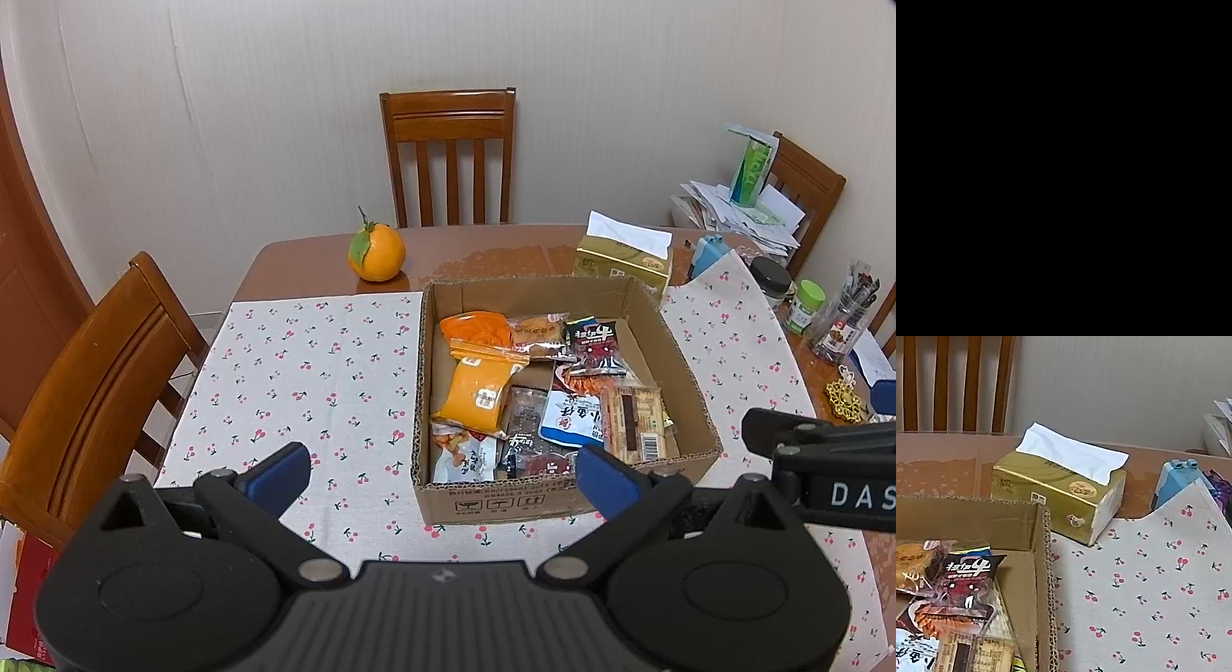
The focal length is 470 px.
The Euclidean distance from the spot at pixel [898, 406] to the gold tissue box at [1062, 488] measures 0.917 meters.
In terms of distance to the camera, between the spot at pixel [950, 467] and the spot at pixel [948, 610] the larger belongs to the spot at pixel [950, 467].
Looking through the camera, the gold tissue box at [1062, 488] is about 0.521 meters away.
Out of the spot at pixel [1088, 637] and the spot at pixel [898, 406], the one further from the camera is the spot at pixel [898, 406].
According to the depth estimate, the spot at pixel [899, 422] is 1.289 meters from the camera.
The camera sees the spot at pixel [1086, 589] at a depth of 0.489 meters.
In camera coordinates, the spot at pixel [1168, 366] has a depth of 1.345 meters.
